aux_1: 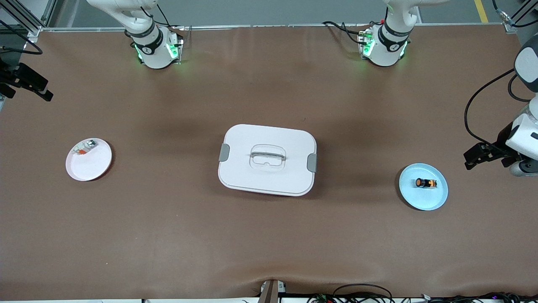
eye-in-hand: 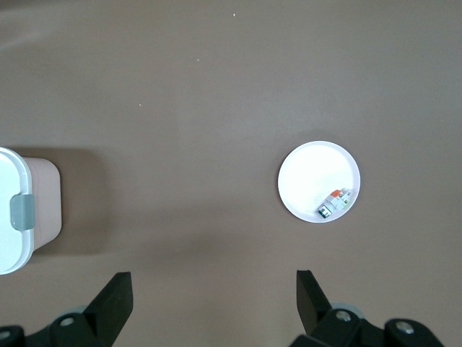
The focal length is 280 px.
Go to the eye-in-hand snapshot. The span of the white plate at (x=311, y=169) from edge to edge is 7.4 in.
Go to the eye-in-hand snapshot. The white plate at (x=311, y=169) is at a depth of 25.1 in.
